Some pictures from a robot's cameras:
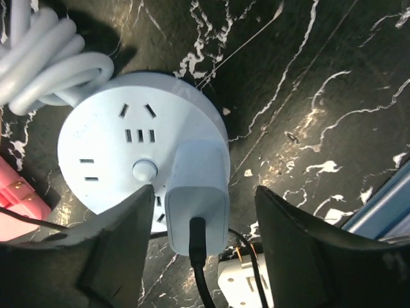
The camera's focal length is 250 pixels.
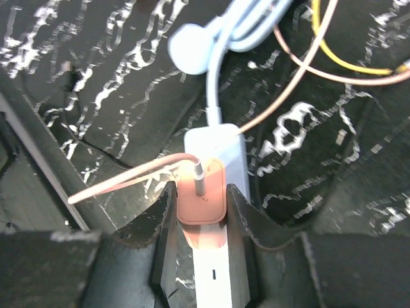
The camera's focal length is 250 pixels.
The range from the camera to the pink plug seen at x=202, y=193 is 13 cm.
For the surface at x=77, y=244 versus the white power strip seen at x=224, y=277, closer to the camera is the surface at x=77, y=244.
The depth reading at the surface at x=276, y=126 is 20 cm.
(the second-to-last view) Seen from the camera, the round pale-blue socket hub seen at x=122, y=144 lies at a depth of 14 cm.
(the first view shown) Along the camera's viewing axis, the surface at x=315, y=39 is 14 cm out.
